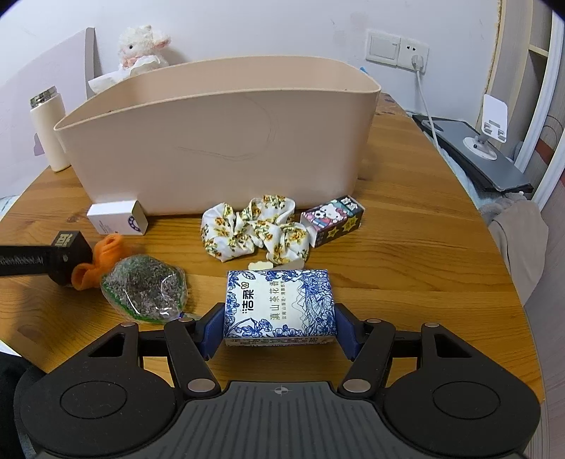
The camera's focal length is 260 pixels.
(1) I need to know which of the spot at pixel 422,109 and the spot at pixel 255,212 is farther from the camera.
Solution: the spot at pixel 422,109
